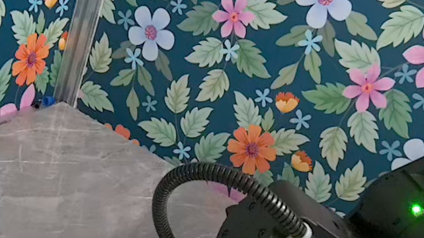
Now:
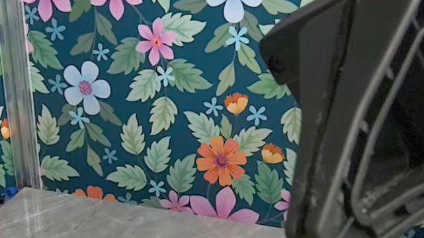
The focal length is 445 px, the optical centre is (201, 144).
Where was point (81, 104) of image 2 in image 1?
[141, 46]
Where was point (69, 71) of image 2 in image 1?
[142, 11]
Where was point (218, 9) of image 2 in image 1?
[303, 9]
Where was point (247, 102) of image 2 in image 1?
[296, 105]
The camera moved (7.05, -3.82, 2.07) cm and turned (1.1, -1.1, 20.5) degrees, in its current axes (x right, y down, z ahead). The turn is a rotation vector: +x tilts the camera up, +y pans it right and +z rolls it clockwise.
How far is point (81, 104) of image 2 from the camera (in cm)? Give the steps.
Same point in image 1: (141, 46)
Lens distortion: small, but non-square pixels can throw off triangulation
Estimated depth ≈ 79.2 cm
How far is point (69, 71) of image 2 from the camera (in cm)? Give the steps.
Same point in image 1: (142, 11)
Lens distortion: small, but non-square pixels can throw off triangulation
Estimated depth ≈ 77.5 cm
